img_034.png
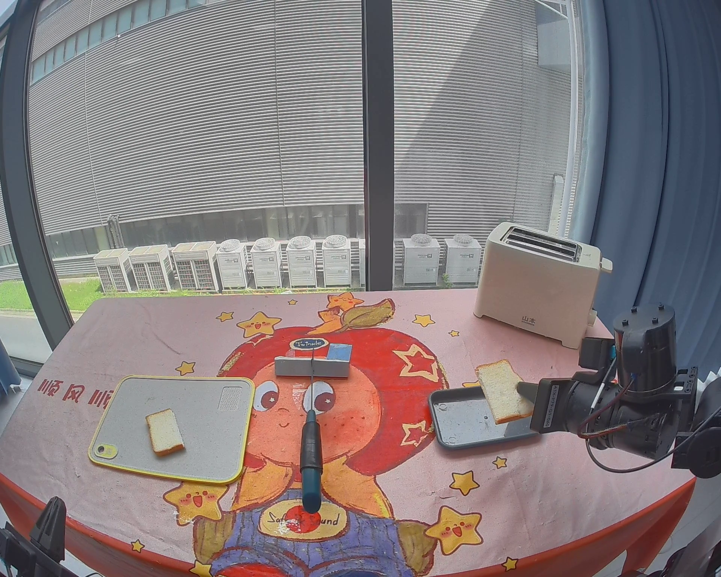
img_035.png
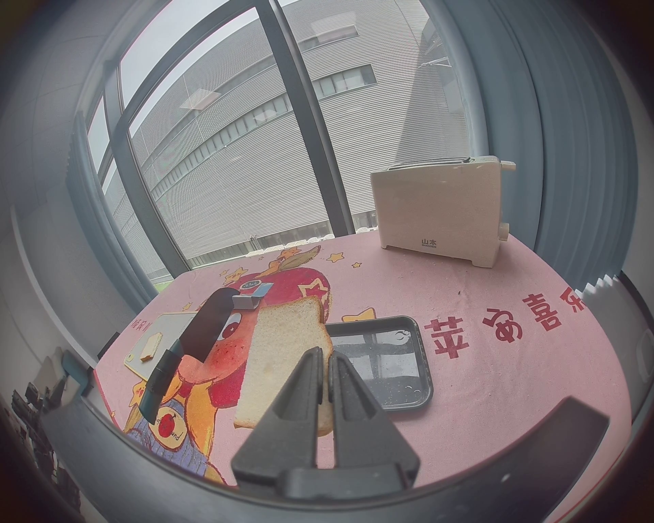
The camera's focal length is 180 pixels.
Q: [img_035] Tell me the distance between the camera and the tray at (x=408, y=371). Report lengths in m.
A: 0.152 metres
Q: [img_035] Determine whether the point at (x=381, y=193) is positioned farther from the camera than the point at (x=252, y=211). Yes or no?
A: No
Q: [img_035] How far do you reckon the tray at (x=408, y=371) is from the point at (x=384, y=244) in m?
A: 0.260 metres
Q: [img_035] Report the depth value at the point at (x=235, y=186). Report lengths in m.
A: 0.854 metres
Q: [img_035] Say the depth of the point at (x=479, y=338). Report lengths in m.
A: 0.150 metres
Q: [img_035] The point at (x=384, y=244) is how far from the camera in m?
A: 0.363 metres
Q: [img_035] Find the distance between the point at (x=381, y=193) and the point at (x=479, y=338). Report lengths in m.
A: 0.268 metres
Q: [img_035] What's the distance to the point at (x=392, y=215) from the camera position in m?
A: 0.311 metres
